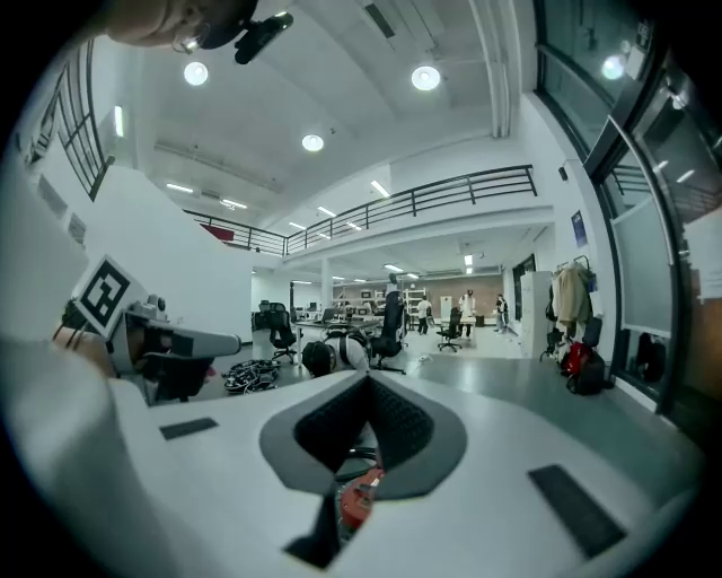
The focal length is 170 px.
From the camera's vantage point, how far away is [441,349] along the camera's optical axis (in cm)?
431.5

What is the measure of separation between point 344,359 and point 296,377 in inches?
65.90

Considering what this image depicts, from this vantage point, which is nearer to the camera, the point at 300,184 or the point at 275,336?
the point at 275,336

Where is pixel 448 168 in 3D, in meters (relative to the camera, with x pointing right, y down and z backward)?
(1.915, -2.832, -3.350)

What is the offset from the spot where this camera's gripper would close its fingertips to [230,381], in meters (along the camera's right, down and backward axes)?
(-1.712, 1.119, -1.518)

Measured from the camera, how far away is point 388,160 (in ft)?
13.741

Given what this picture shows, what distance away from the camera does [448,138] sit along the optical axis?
127.32 inches

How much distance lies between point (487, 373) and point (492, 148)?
473.6 centimetres

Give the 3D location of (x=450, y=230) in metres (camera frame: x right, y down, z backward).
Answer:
(1.651, -1.132, -3.116)

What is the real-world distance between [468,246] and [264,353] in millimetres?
5939

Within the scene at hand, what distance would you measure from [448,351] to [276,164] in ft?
26.594

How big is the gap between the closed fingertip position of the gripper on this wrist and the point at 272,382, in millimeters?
2566

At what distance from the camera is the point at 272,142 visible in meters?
3.933

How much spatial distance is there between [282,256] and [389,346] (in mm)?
6000

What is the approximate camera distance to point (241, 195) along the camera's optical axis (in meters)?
6.144

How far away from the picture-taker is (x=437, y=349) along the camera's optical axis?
4.285 metres

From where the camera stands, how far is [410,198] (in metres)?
3.810

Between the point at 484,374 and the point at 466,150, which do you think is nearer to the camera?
the point at 484,374

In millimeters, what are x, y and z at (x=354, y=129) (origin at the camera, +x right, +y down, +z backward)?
(-371, -4418, -3724)

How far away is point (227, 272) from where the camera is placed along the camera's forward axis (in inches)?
132.20

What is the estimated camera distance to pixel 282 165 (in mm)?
4923

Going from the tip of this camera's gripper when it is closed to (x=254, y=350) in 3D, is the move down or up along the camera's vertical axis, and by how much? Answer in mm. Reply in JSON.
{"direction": "down", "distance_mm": 1413}

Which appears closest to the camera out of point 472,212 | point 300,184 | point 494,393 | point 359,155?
point 494,393

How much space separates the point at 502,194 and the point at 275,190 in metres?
7.897

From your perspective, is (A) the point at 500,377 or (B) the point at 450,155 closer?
(A) the point at 500,377

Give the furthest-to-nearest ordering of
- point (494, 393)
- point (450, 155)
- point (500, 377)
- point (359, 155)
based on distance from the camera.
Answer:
point (359, 155) → point (450, 155) → point (500, 377) → point (494, 393)

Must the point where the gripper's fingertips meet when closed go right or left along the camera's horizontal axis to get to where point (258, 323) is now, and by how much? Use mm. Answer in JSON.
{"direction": "left", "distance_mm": 4340}
